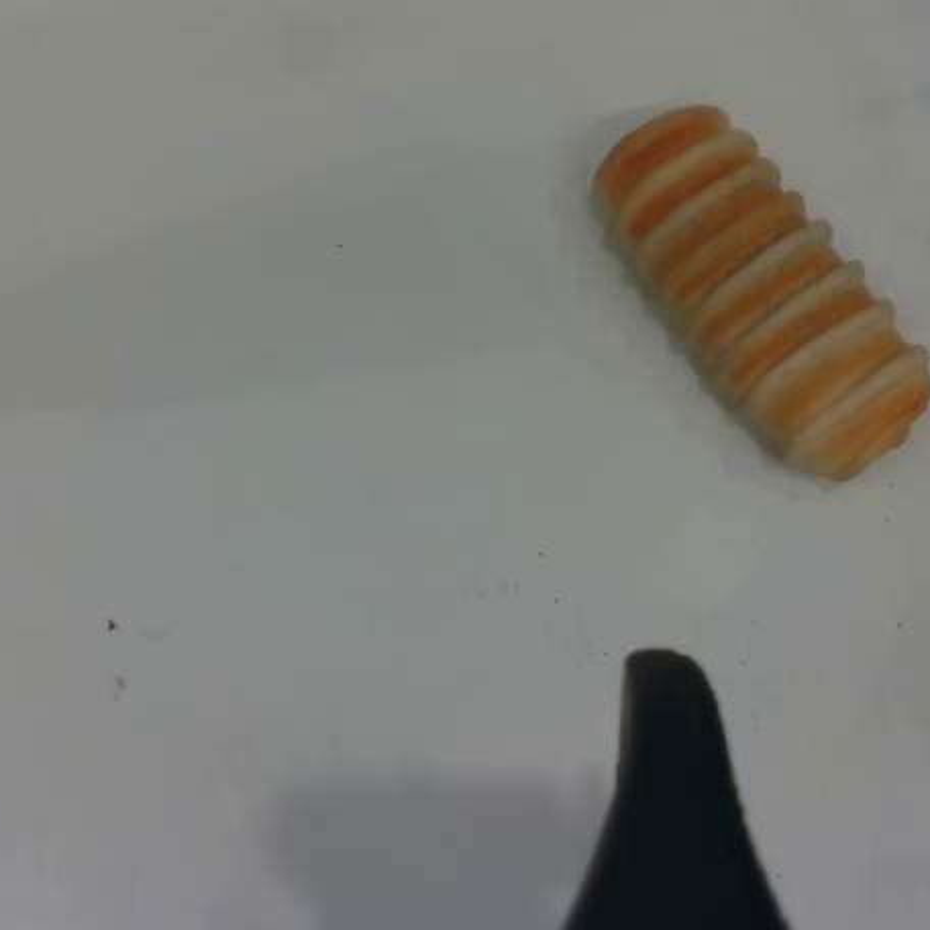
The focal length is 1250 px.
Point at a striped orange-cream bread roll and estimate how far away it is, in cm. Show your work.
Location: (780, 319)
Edges: (636, 128), (885, 451)
Size in pixels = √((885 − 636)² + (451 − 128)²) = 408 px
Real size ≈ 14.6 cm
Distance = focal length × real size / size in pixels = 1250 × 14.6 / 408 = 44.7 cm
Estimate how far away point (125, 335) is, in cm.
47.1
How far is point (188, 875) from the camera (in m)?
0.420
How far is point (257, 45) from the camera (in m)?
0.503
